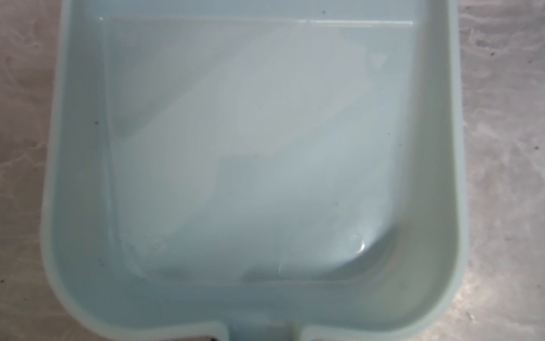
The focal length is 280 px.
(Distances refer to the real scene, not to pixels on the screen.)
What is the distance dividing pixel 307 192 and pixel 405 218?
0.04 meters

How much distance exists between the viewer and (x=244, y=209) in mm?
102

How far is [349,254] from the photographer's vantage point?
10.1cm

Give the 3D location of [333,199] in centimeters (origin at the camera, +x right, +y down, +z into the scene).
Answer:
(2.2, 1.0, 10.3)

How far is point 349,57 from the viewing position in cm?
10.8

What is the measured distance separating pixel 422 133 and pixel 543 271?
64 millimetres

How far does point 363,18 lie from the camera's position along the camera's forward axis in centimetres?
11.0

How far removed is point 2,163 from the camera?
110mm

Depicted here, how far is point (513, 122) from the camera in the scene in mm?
109

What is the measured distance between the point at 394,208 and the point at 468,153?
3.5 cm

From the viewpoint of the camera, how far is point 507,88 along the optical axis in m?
0.11

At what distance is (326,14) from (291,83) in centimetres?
2.9

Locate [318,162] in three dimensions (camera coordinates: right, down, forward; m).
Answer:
(0.017, -0.003, 0.104)

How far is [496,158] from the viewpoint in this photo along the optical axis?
0.11 meters

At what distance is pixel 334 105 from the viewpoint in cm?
10.6

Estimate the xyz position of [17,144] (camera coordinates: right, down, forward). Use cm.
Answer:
(-10.5, -1.0, 11.1)

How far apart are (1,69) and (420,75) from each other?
0.17 m

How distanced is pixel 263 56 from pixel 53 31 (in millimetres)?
90
